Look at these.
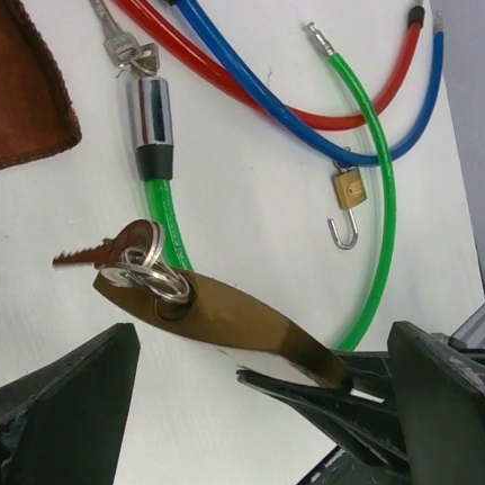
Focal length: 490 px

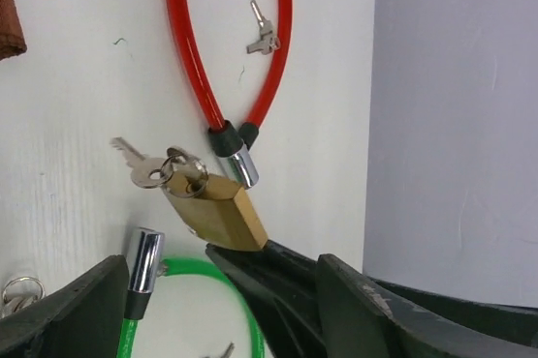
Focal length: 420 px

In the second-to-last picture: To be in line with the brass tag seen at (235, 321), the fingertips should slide 0.8 cm to the left.
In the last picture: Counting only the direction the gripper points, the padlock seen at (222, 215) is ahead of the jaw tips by 1.4 cm.
